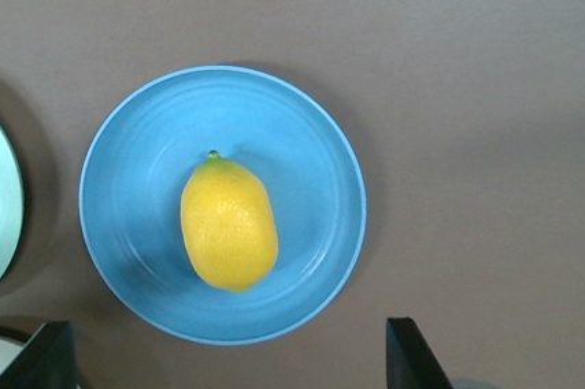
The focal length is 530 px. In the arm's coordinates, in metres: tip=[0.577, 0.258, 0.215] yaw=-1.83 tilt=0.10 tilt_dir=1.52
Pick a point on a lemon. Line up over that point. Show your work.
Lemon: at (228, 221)
Where the gripper would land: (276, 178)
Error right in the image: about -0.025 m
Error up in the image: about -0.015 m
Image right, in the arm's axes = (cos(yaw), sin(yaw)) = (cos(-1.83), sin(-1.83)) = (-0.256, -0.967)
Image up, in the arm's axes = (-sin(yaw), cos(yaw)) = (0.967, -0.256)
Move = error right * image right + error up * image up = -0.025 * (-0.256, -0.967) + (-0.015) * (0.967, -0.256) = (-0.008, 0.028) m
New position = tip + move = (0.577, 0.258) + (-0.008, 0.028) = (0.569, 0.286) m
Distance to move = sqrt((-0.008)^2 + 0.028^2) = 0.029 m
Already lined up (within 0.02 m)? 0.029 >= 0.02, so no
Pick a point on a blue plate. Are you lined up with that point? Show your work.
Blue plate: at (245, 114)
Where the gripper would land: (276, 178)
Error right in the image: about -0.021 m
Error up in the image: about 0.044 m
Image right, in the arm's axes = (cos(yaw), sin(yaw)) = (cos(-1.83), sin(-1.83)) = (-0.256, -0.967)
Image up, in the arm's axes = (-sin(yaw), cos(yaw)) = (0.967, -0.256)
Move = error right * image right + error up * image up = -0.021 * (-0.256, -0.967) + 0.044 * (0.967, -0.256) = (0.048, 0.009) m
New position = tip + move = (0.577, 0.258) + (0.048, 0.009) = (0.625, 0.267) m
Distance to move = sqrt(0.048^2 + 0.009^2) = 0.049 m
Lined up (within 0.02 m)? 0.049 >= 0.02, so no
